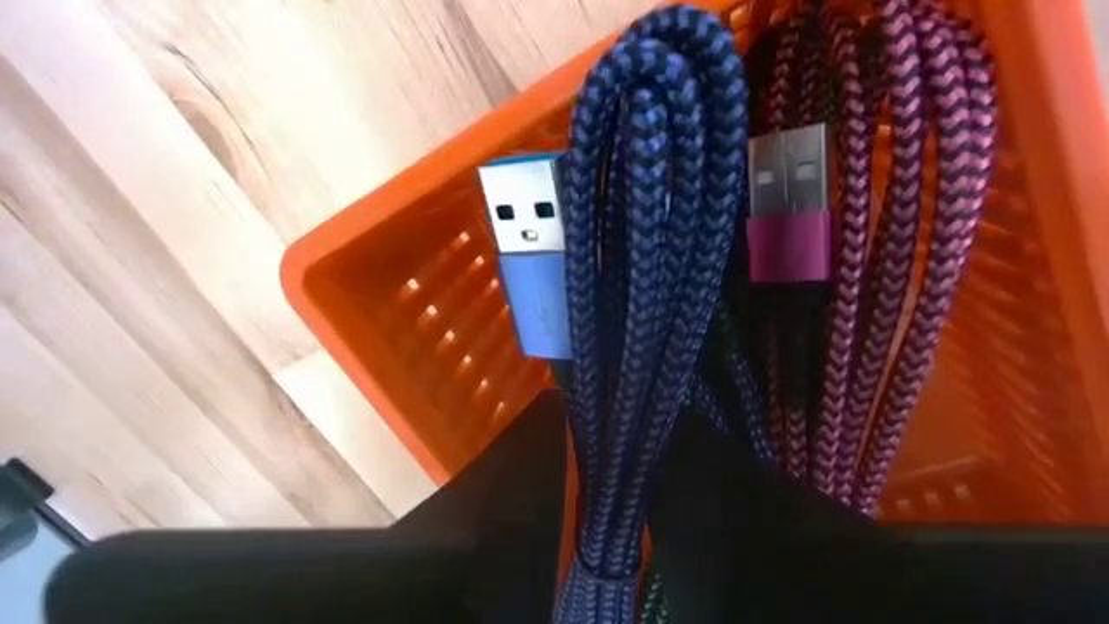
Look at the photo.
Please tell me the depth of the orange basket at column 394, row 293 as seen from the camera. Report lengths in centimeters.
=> 11.5 centimeters
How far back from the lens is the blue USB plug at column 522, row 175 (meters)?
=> 0.079 meters
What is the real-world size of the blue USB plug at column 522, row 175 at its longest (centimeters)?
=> 3.1 centimeters
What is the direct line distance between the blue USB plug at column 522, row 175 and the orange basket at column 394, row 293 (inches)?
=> 1.9 inches
